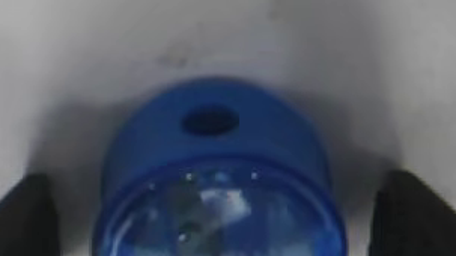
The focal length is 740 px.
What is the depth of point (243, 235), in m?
0.10
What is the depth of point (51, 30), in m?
0.10
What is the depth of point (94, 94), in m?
0.11
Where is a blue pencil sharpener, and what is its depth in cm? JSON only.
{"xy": [220, 241], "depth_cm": 10.0}
